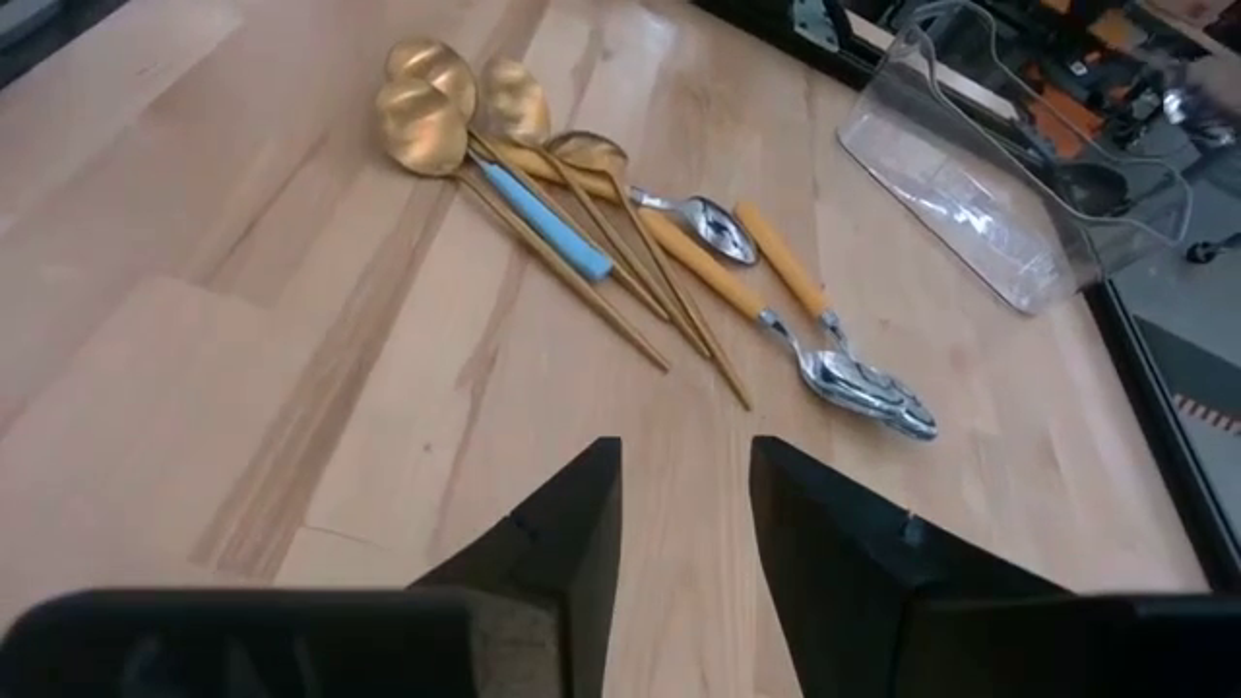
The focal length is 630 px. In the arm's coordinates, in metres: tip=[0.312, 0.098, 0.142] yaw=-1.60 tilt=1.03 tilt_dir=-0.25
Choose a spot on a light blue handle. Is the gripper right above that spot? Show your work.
Light blue handle: pixel (588, 260)
Where the gripper would land: (508, 636)
Error right in the image ≈ 0.019 m
Error up in the image ≈ 0.185 m
Image right, in the arm's axes = (cos(yaw), sin(yaw)) = (cos(-1.60), sin(-1.60)) = (-0.029, -1.000)
Image up, in the arm's axes = (-sin(yaw), cos(yaw)) = (1.000, -0.029)
Move = error right · image right + error up · image up = 0.019 · (-0.029, -1.000) + 0.185 · (1.000, -0.029) = (0.184, -0.024) m
Goal = tip + move = (0.312, 0.098) + (0.184, -0.024) = (0.496, 0.074) m
Distance to move = √(0.184² + (-0.024)²) = 0.186 m
Lined up (within 0.02 m)? 0.186 ≥ 0.02, so no
